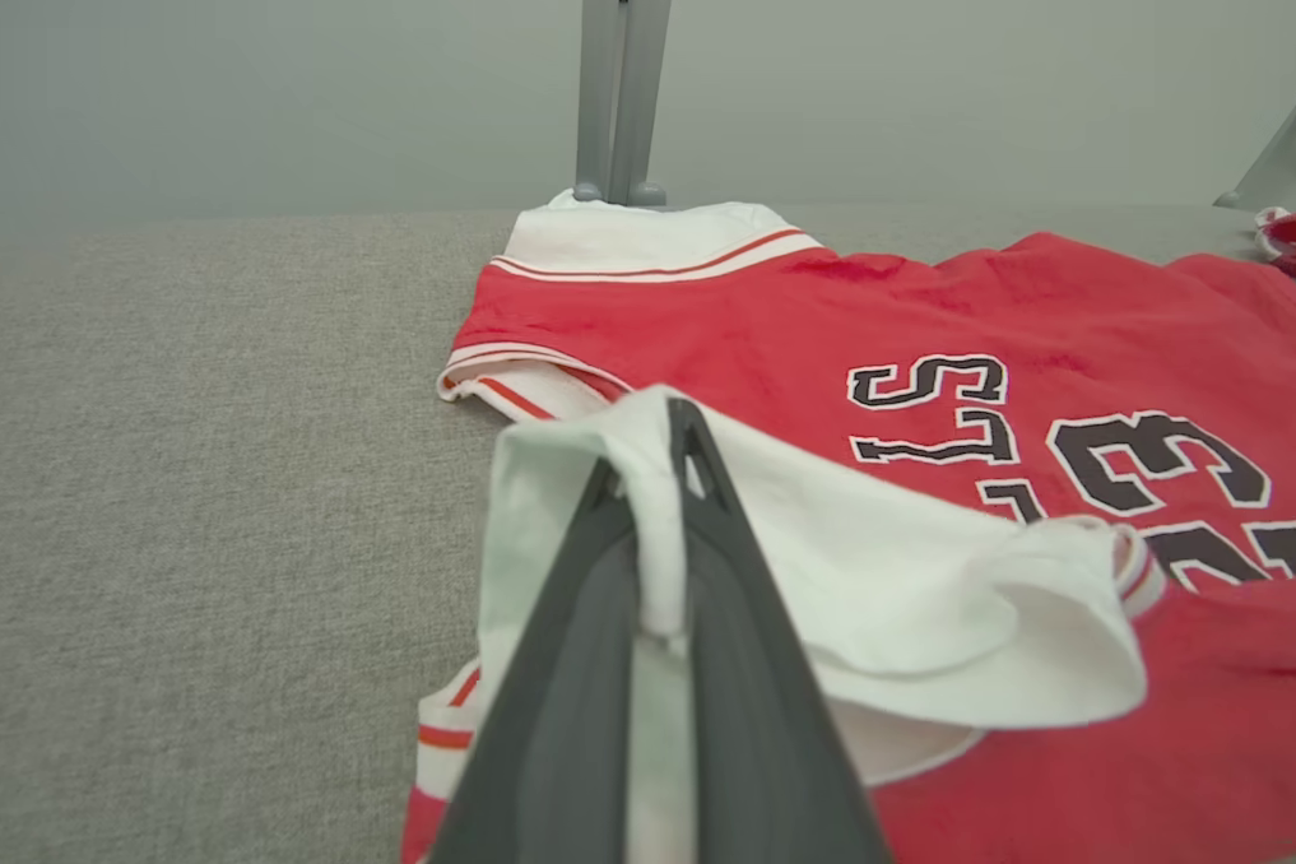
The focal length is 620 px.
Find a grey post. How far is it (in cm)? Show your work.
Pixel: (617, 75)
Endpoints: (580, 72), (662, 76)
Apparent span = sqrt((662 - 580)**2 + (76 - 72)**2) = 82 px
Actual span ~ 7.8 cm
Distance from the camera = focal length * actual span / apparent span = 620 * 7.8 / 82 = 59.0 cm
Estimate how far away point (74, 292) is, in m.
0.24
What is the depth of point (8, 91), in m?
0.46
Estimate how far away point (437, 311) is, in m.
0.25
